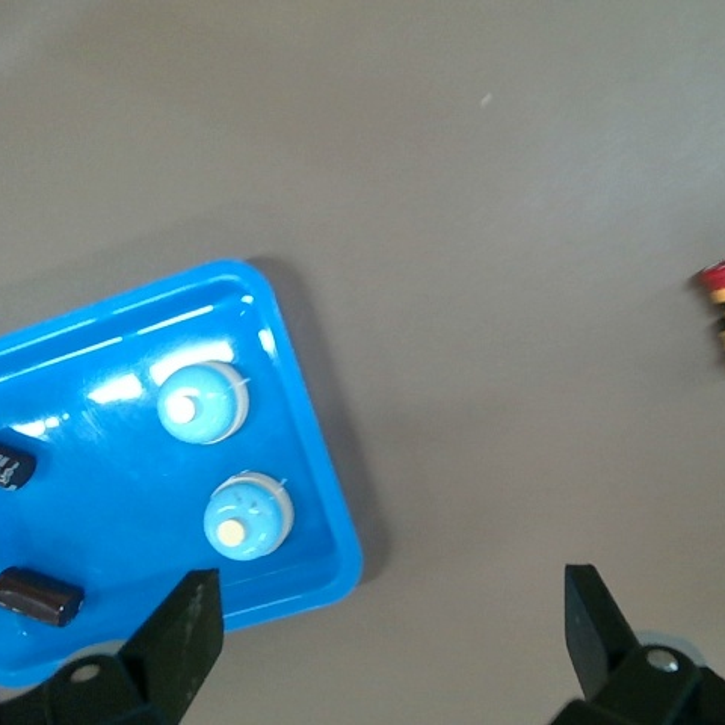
The bells should sit in the middle of the final image. Adding canvas is not allowed, only trimming: which side, left or right? -> Right
If the bells were nudged slightly to the left from the camera's view, would the bells and the capacitor end up closer together or further apart? -> Closer together
A hand reaching in from which edge of the photo is less likely to knock the capacitor, right or left? -> Right
For a loop over y counting up from 0 in top-left-origin pixel coordinates, which is reached first, the capacitor or the bells? -> The bells
If the items were numbered upward starting from the bottom of the picture, which of the capacitor or the bells gets the larger number? -> The bells
